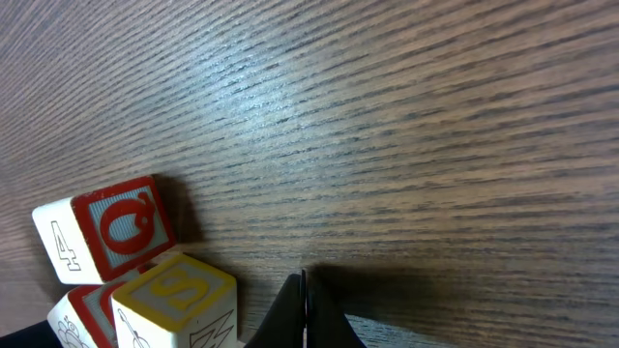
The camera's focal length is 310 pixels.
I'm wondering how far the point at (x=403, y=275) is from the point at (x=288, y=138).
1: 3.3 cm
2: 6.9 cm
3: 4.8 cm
3
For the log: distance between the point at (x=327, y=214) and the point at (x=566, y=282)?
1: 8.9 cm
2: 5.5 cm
2
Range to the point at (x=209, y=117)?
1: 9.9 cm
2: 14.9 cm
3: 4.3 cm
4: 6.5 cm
1
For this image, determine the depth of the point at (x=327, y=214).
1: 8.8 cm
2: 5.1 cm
1
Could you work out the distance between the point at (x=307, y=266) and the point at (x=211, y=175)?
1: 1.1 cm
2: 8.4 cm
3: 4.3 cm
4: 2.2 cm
3
